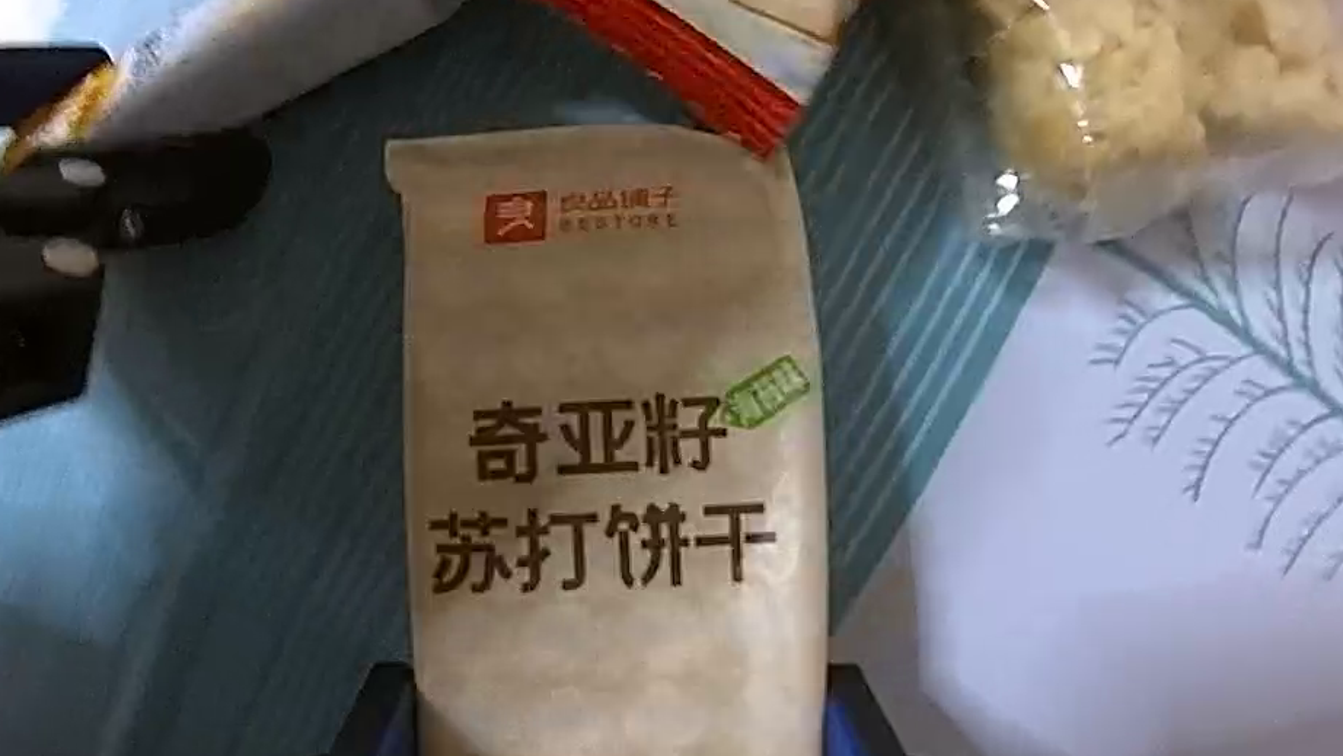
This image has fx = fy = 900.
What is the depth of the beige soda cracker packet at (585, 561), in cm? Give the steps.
Physical size: about 5.1 cm
Opposite edges: (410, 568), (824, 553)
Apparent size = sqrt((824 - 410)^2 + (568 - 553)^2) = 414 px
Depth = focal length * physical size / apparent size = 900 * 5.1 / 414 = 11.1 cm
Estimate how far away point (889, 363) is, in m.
0.144
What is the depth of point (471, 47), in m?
0.156
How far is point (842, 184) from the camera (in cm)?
14.5
